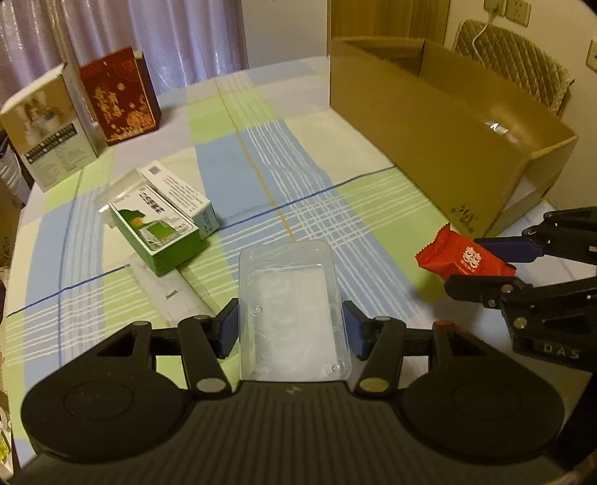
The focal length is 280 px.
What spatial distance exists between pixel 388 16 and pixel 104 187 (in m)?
0.834

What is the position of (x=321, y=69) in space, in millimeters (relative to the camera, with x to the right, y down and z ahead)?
(67, -396, 566)

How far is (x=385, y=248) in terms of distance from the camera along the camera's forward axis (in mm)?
266

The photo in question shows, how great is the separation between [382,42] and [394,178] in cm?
25.2

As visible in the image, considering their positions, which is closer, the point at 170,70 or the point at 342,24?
the point at 342,24

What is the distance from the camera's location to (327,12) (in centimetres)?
54.0

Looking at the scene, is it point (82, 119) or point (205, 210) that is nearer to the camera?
point (205, 210)

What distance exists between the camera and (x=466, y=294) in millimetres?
146

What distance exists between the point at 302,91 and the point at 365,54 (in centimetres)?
21.5

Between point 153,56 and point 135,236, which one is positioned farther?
point 153,56

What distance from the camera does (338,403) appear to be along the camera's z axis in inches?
2.15

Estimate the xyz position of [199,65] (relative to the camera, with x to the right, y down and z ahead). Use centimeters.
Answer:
(-49.1, -89.7, 119.2)

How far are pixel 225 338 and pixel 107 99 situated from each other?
0.452 metres

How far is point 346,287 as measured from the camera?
243 mm

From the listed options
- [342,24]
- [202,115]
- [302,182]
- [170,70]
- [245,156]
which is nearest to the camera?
[302,182]

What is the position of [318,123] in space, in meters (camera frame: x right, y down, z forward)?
(0.039, -0.178, 0.409)

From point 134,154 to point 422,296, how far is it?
1.478ft

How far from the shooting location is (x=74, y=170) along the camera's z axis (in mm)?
370

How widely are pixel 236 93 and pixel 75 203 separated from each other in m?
0.361

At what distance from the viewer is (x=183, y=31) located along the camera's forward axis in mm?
1003

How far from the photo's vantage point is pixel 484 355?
0.065m

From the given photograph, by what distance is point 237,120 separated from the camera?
42.3cm

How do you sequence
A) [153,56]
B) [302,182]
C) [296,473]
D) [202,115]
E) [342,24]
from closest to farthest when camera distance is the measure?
1. [296,473]
2. [302,182]
3. [202,115]
4. [342,24]
5. [153,56]
